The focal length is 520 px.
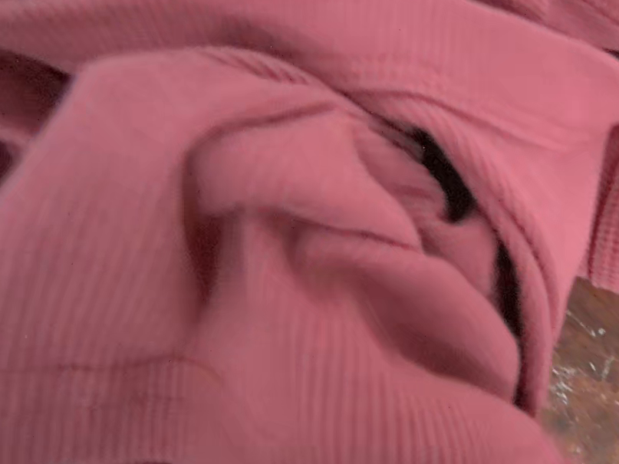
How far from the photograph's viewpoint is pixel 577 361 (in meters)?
0.142

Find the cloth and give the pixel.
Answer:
(264, 142)

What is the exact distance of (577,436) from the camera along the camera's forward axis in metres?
0.140

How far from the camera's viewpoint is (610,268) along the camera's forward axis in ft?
0.404

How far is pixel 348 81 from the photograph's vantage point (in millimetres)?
89
